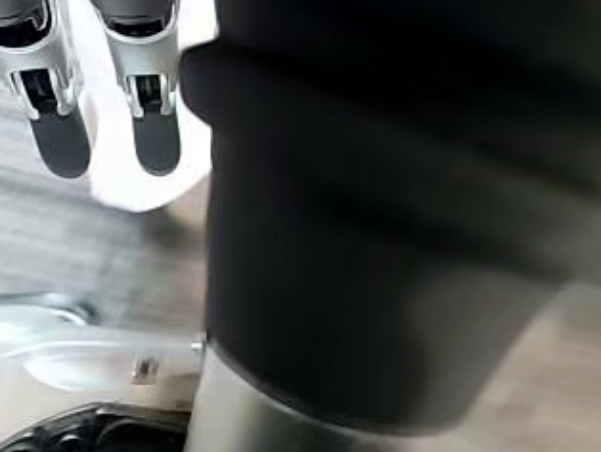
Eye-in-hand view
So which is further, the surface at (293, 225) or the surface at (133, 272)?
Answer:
surface at (133, 272)
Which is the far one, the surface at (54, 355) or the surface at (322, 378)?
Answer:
surface at (54, 355)
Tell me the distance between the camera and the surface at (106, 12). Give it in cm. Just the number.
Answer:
13.5
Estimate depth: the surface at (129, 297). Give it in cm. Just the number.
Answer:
54.6
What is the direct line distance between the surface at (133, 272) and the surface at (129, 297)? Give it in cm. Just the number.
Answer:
2.5
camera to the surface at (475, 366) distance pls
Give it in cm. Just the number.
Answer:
6.8
